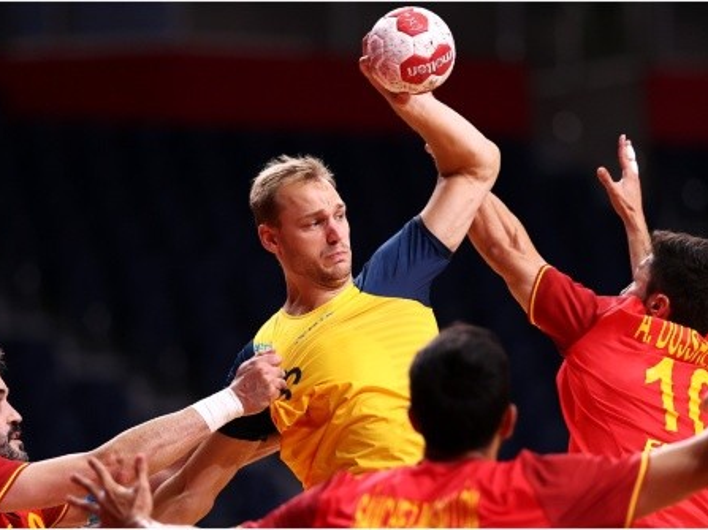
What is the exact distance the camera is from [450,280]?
29031 mm

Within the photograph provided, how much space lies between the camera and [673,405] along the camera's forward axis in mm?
11671

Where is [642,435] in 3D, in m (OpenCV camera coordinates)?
(0.99, 0.59, 11.56)

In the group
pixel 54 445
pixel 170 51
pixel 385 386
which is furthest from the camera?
pixel 170 51

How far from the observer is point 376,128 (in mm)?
32125

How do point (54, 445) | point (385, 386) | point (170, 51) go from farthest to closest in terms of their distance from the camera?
point (170, 51)
point (54, 445)
point (385, 386)

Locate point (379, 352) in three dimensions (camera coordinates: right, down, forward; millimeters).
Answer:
(83, 286, 11055)

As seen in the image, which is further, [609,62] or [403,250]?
[609,62]

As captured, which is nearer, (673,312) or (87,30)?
(673,312)

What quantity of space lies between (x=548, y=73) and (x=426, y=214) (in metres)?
23.1

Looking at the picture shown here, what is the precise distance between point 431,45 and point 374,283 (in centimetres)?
86

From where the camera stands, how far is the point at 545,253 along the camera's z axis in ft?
99.1

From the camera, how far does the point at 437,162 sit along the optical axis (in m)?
11.5

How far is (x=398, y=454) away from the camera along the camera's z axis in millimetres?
10719

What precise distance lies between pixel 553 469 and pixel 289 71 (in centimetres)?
2317

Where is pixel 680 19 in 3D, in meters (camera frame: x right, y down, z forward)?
(3.26, -2.45, 33.65)

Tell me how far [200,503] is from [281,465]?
42.8ft

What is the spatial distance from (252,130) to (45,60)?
2037mm

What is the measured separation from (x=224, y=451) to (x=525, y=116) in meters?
21.3

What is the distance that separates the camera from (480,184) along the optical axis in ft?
37.9

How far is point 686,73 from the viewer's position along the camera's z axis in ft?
109

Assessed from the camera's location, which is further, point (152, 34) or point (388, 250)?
point (152, 34)

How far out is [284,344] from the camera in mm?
11485
